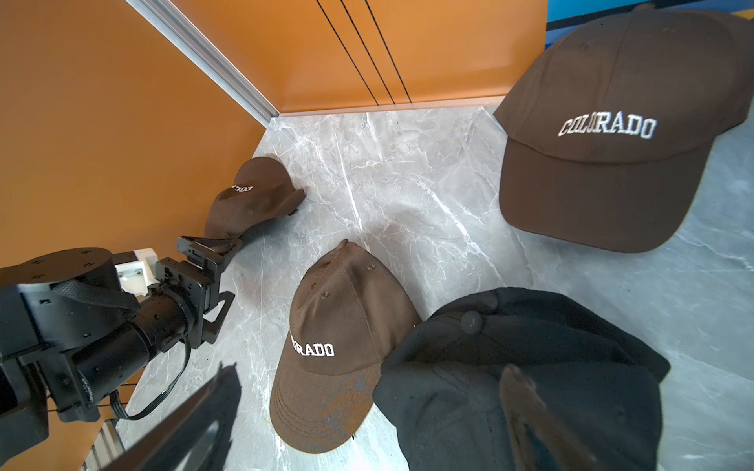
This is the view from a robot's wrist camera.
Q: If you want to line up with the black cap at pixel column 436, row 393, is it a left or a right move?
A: Right
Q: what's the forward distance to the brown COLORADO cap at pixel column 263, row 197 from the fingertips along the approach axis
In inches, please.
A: 14.4 in
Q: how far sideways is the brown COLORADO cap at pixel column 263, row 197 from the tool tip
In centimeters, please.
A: 18.4 cm to the left
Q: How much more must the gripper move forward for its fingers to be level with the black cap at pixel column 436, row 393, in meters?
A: 0.037 m
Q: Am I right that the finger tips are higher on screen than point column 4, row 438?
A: Yes
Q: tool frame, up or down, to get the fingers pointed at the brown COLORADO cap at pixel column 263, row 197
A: Down
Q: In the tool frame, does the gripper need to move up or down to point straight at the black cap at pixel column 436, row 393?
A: Down
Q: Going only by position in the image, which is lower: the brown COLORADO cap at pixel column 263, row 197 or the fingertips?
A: The fingertips
